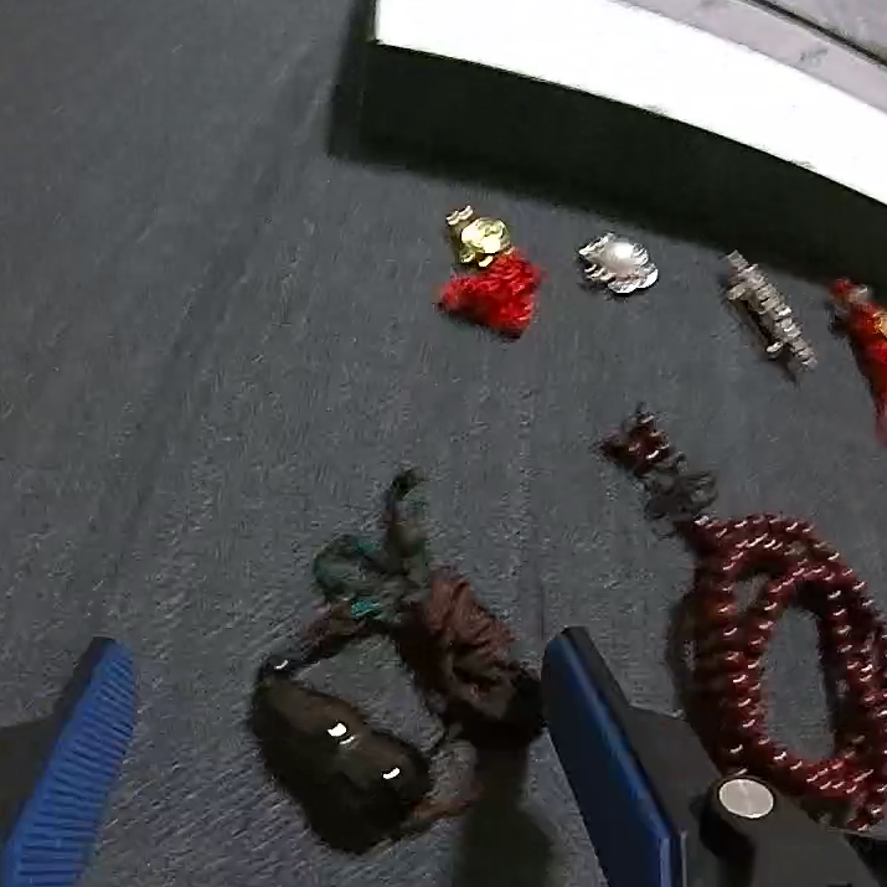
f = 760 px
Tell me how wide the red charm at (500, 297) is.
1.9 cm
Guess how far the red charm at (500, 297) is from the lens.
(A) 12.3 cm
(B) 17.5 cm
B
